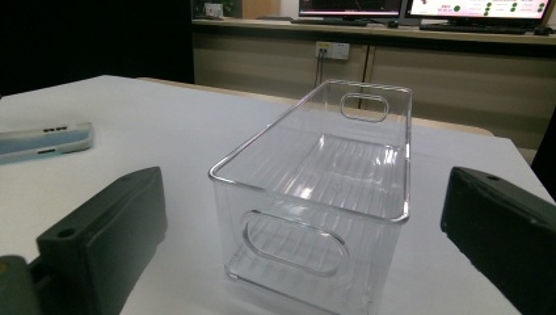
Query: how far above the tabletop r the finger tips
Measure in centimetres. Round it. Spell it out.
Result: Nine centimetres
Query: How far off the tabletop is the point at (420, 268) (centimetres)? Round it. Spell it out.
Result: Zero centimetres
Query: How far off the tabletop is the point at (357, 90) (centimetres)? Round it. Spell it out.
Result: Seven centimetres
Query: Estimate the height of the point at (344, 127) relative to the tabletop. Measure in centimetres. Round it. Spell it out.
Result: Two centimetres
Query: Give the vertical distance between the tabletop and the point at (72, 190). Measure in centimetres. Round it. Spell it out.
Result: Zero centimetres
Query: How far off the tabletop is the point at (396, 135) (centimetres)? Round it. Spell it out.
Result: Two centimetres
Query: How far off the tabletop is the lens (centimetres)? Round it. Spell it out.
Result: Fifteen centimetres
